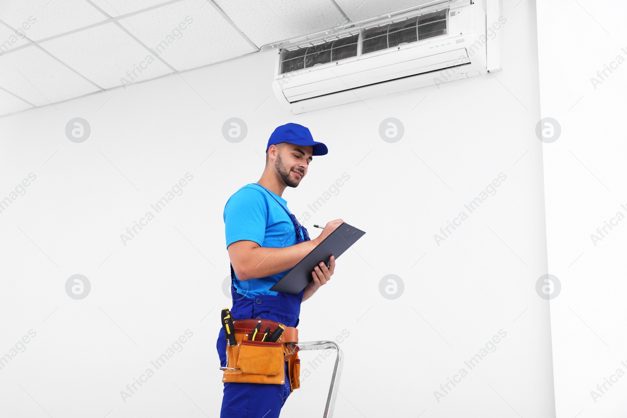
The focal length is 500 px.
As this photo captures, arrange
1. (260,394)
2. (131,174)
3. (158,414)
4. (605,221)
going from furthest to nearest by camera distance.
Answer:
(131,174) → (158,414) → (605,221) → (260,394)

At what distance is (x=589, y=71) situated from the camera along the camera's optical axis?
7.45 ft

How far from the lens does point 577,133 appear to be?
2.22 meters

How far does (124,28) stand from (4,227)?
1.89m

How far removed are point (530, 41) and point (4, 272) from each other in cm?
380

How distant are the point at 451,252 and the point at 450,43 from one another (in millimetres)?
1002

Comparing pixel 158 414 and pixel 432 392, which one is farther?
pixel 158 414

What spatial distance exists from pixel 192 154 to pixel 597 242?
236cm

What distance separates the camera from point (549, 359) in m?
2.11

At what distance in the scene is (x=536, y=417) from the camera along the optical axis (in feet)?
6.84

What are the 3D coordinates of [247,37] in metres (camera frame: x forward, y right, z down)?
(3.08, -0.41, -1.06)

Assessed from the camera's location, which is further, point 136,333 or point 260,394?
point 136,333

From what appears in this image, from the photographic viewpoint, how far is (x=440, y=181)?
2531mm

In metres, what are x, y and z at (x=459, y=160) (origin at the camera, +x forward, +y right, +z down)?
(2.51, 0.74, -0.24)

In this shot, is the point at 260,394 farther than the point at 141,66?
No

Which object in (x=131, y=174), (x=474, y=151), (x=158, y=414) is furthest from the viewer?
(x=131, y=174)

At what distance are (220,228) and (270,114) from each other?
2.54 ft

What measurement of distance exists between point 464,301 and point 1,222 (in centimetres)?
345

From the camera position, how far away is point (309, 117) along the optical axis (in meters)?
2.96

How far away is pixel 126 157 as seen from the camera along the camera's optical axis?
350 cm

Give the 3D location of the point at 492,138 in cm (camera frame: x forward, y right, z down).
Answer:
(246, 88, -35)

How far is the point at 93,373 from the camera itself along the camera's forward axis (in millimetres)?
3178

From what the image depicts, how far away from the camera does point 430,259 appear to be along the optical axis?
247cm
